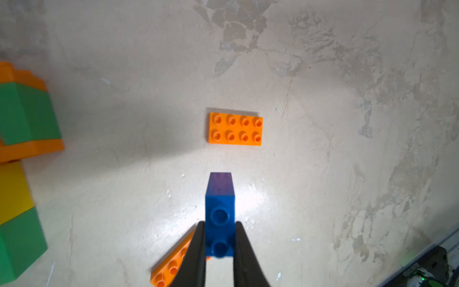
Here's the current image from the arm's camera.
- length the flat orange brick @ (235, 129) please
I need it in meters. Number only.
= 0.063
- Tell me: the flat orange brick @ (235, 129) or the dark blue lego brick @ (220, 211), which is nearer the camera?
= dark blue lego brick
